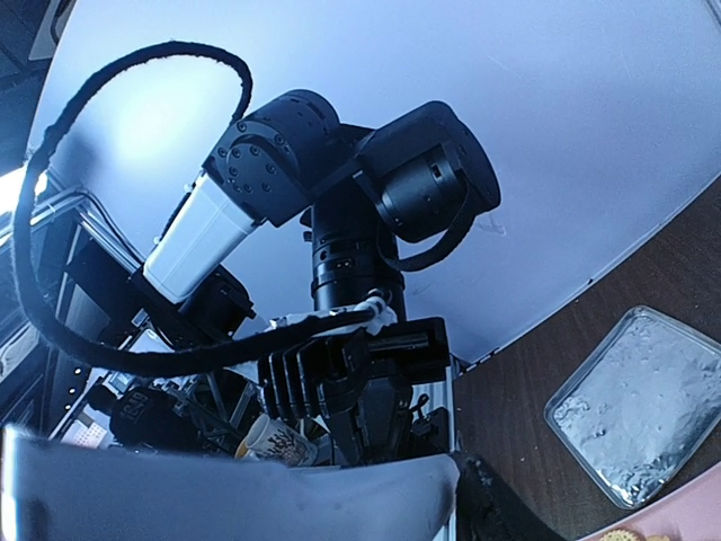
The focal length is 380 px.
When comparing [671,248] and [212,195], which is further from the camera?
[671,248]

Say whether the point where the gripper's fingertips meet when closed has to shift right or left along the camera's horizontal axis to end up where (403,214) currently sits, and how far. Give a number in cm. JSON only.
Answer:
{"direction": "right", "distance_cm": 1.9}

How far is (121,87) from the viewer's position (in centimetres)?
49.2

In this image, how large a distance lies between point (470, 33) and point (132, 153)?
22.06 inches

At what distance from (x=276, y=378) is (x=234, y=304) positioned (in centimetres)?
31.1

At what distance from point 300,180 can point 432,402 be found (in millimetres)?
509

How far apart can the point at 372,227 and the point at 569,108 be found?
1.262 ft

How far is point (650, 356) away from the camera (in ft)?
1.109

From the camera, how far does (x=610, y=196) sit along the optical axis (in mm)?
480

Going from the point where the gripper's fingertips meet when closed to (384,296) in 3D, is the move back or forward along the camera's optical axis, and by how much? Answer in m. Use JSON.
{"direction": "forward", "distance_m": 0.123}

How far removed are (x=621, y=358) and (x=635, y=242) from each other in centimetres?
23.4

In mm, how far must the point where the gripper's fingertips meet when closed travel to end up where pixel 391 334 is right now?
105

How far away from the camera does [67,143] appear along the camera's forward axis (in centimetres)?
55.6

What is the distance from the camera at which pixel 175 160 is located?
21.63 inches

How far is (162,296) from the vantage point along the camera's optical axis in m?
0.351

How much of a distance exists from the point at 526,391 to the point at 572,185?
295mm

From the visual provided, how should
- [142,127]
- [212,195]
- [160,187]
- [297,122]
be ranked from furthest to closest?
[160,187] > [142,127] > [212,195] > [297,122]

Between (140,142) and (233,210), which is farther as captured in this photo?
(140,142)

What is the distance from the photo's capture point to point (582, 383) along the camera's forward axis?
395mm

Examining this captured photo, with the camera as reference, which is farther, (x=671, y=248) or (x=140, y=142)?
(x=140, y=142)

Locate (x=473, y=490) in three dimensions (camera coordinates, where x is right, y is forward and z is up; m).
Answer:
(0.025, 0.076, -0.052)

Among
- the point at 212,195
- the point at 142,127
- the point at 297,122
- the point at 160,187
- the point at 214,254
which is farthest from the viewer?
the point at 160,187

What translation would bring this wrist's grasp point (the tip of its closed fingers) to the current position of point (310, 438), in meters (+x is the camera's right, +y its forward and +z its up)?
(-0.127, 0.708, -0.333)

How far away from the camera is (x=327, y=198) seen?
9.51 inches

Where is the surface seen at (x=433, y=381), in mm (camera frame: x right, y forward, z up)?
(41, 226, -70)

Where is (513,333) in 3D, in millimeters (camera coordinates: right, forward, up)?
(255, 626, -114)

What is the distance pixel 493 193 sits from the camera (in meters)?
0.209
